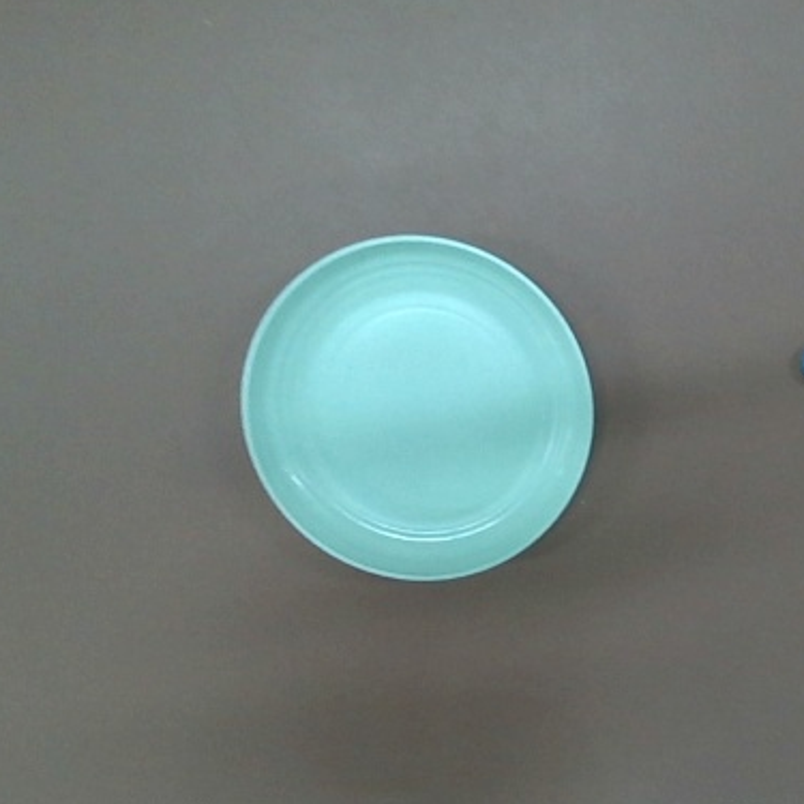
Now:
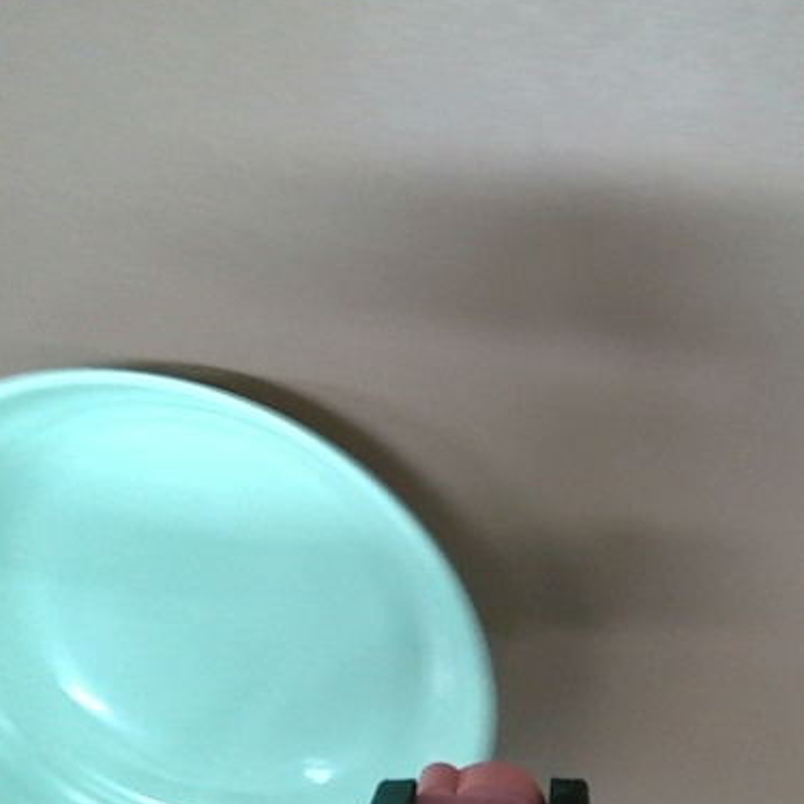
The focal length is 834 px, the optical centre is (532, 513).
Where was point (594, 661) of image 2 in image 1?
[638, 350]
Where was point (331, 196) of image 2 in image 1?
[441, 138]
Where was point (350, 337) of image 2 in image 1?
[465, 206]
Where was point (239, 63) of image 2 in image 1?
[386, 90]
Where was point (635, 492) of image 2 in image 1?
[627, 242]
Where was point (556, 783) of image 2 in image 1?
on the gripper
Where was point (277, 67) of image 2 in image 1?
[404, 86]
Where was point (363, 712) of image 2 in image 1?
[523, 422]
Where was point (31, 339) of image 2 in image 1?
[308, 261]
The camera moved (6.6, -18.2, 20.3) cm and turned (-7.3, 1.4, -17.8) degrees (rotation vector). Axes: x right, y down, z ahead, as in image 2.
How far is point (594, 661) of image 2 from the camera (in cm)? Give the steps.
Same point in image 1: (638, 350)
Lens distortion: small
Without the rotation = (638, 350) rotated by (7.3, -1.4, 17.8) degrees = (683, 278)
Shift in y = 278 - 661 = -383 px
Pixels from centre = 278 - 513 = -235 px
Depth = (focal length * move down - pixels from centre * move ahead) / shift = (834 * (-18.2) - (-235) * 20.3) / (-383) = (-15178.8 - (-4770.5)) / (-383) = -10408.3 / (-383) = 27.2 cm
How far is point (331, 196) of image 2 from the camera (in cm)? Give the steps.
Same point in image 1: (441, 138)
Lens distortion: small
Without the rotation = (441, 138) rotated by (7.3, -1.4, 17.8) degrees = (558, -12)
Shift in x = 558 - 331 = 227 px
Pixels from centre = 558 - 532 = 26 px
Depth = (focal length * move right - pixels from centre * move ahead) / shift = (834 * 6.6 - 26 * 20.3) / 227 = (5504.4 - 527.8) / 227 = 4976.6 / 227 = 21.9 cm
